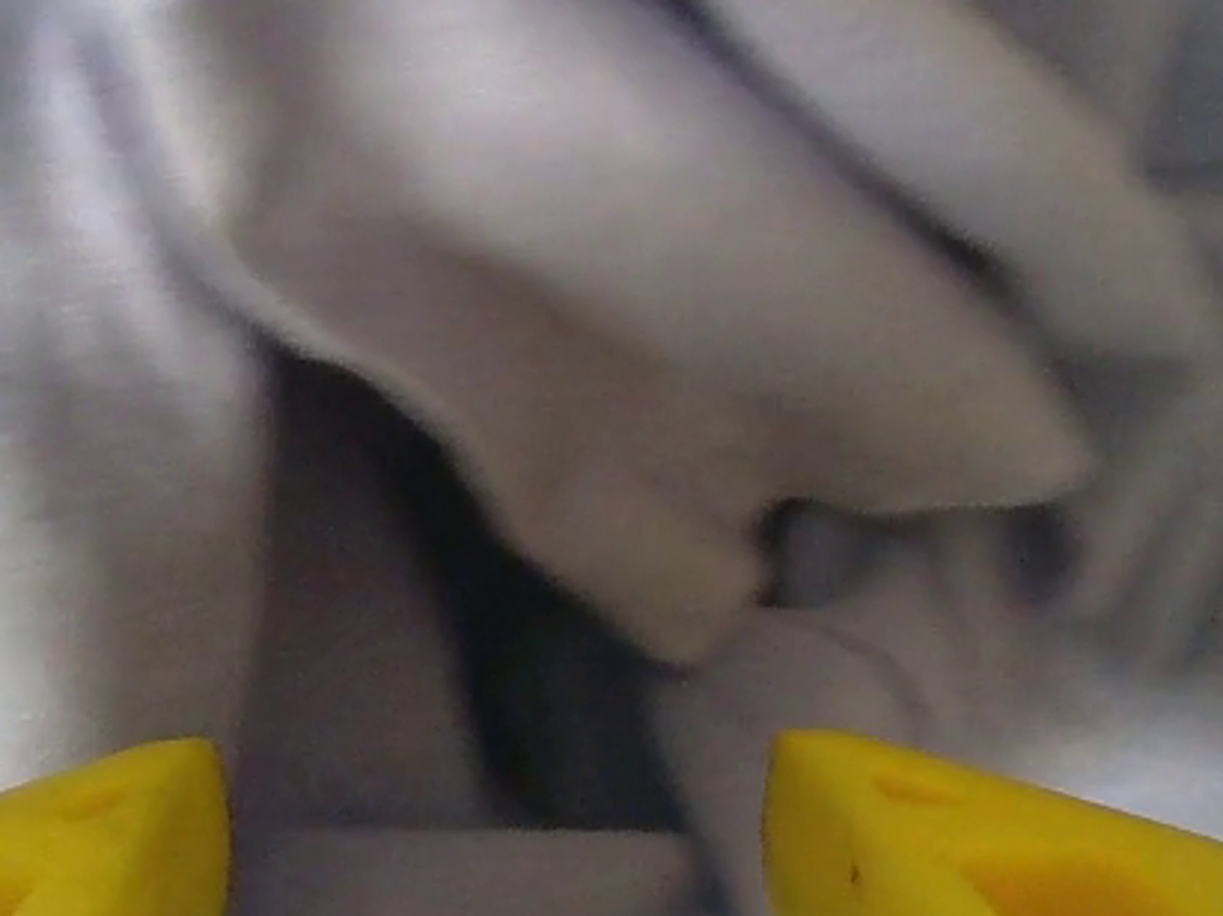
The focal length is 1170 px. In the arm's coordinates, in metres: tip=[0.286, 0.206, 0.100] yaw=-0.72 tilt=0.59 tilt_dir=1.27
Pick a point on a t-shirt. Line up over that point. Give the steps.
T-shirt: at (504, 171)
Where the gripper would land: (601, 678)
Error right in the picture ~ -0.001 m
Error up in the picture ~ 0.054 m
Picture right, in the arm's axes = (cos(yaw), sin(yaw)) = (cos(-0.72), sin(-0.72)) = (0.752, -0.659)
Picture up, in the arm's axes = (-sin(yaw), cos(yaw)) = (0.659, 0.752)
Move = error right * picture right + error up * picture up = -0.001 * (0.752, -0.659) + 0.054 * (0.659, 0.752) = (0.035, 0.041) m
Goal = tip + move = (0.286, 0.206) + (0.035, 0.041) = (0.321, 0.247) m
Distance to move = sqrt(0.035**2 + 0.041**2) = 0.054 m
Already lined up (within 0.02 m)? 0.054 >= 0.02, so no
